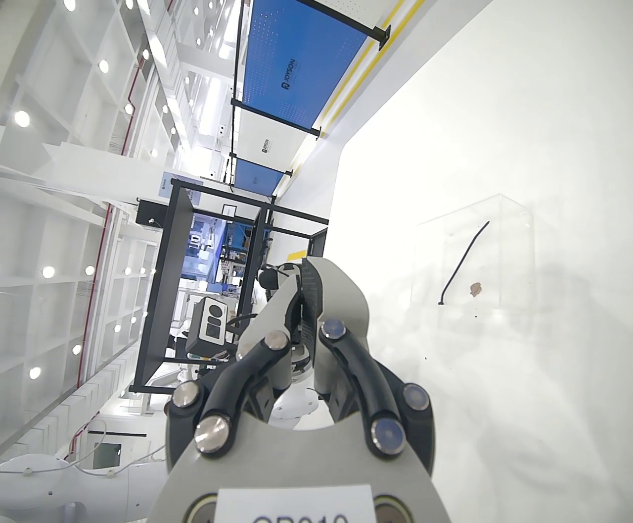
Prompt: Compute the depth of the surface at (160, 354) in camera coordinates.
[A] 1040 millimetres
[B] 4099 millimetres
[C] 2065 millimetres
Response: [A]

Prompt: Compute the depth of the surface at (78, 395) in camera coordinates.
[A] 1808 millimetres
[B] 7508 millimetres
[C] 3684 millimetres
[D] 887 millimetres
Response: [C]

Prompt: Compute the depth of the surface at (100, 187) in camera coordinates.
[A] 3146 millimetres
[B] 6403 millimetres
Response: [A]

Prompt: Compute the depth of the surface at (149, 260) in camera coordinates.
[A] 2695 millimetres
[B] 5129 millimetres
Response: [B]

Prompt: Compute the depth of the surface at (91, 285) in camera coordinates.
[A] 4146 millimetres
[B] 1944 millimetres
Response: [A]

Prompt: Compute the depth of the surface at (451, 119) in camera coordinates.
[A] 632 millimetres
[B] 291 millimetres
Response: [B]

